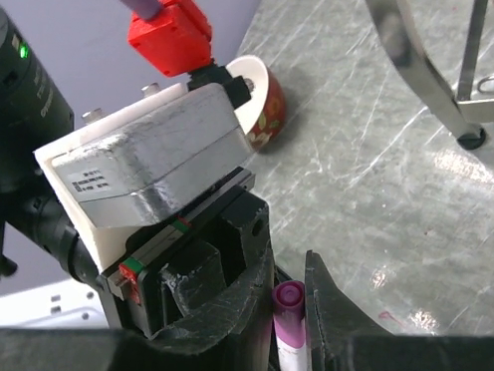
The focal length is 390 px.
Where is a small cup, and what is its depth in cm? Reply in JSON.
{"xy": [262, 115], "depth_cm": 43.7}
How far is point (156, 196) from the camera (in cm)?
9.8
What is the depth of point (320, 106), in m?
0.462
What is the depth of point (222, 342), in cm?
6.7
